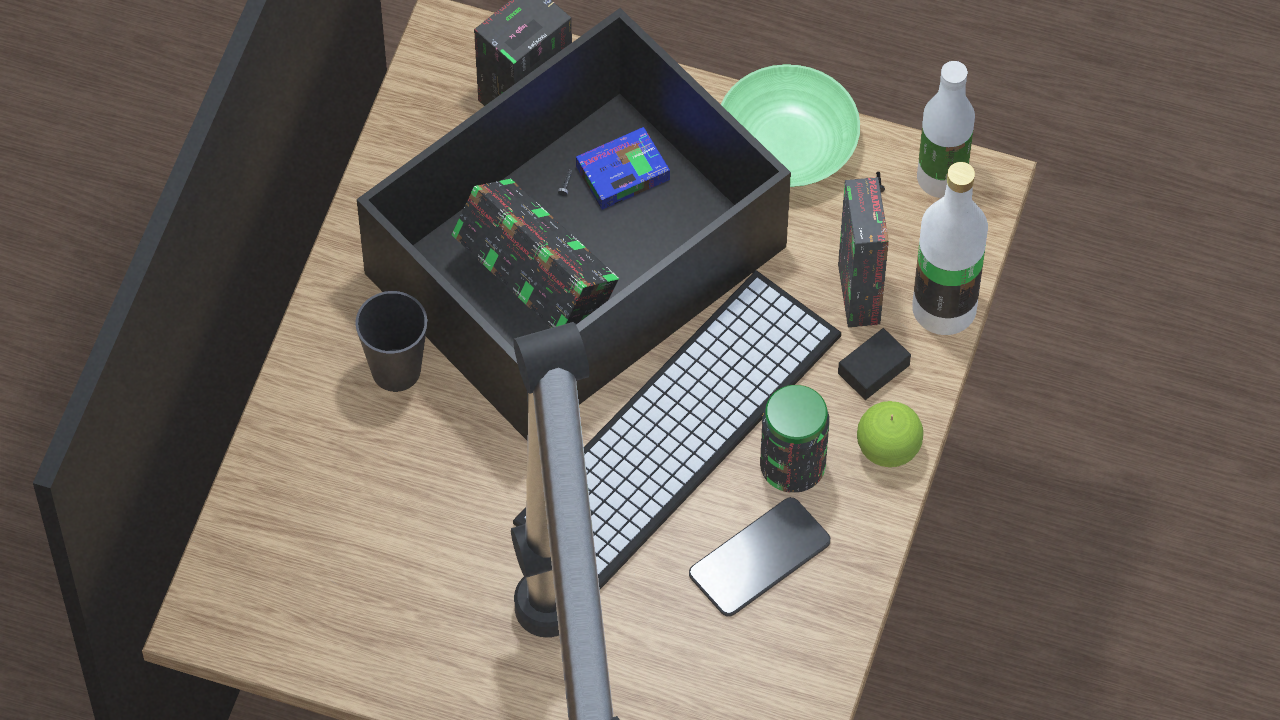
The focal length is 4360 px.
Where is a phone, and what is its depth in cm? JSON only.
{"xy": [759, 556], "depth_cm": 496.2}
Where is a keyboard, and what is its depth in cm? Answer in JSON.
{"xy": [695, 414], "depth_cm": 504.0}
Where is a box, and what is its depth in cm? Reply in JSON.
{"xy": [622, 168], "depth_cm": 518.9}
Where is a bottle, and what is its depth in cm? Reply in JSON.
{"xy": [950, 257], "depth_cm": 495.4}
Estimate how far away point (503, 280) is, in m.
5.060
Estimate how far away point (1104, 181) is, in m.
6.108
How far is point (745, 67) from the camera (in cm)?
619.9
